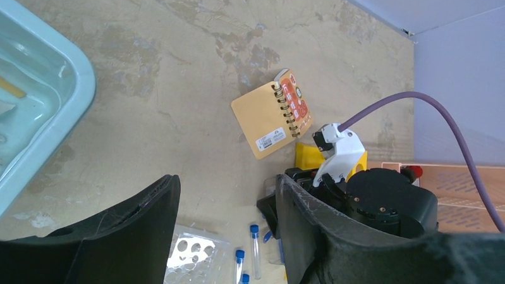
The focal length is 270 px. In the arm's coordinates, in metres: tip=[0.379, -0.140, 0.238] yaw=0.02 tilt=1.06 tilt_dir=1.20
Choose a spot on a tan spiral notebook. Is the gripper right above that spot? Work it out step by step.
Tan spiral notebook: pixel (273, 116)
Where the gripper would land: (132, 171)
Gap right in the image ≈ 0.204 m
Gap up in the image ≈ 0.085 m
Image right, in the arm's axes = (cos(yaw), sin(yaw)) = (cos(0.02), sin(0.02)) = (1.000, 0.020)
Image up, in the arm's axes = (-sin(yaw), cos(yaw)) = (-0.020, 1.000)
Move = gap right * image right + gap up * image up = 0.204 * (1.000, 0.020) + 0.085 * (-0.020, 1.000) = (0.202, 0.089) m
Target = tip + move = (0.379, -0.140) + (0.202, 0.089) = (0.581, -0.051) m
Length of the move = sqrt(0.202^2 + 0.089^2) = 0.221 m
Lined up (within 0.02 m)? 0.221 >= 0.02, so no
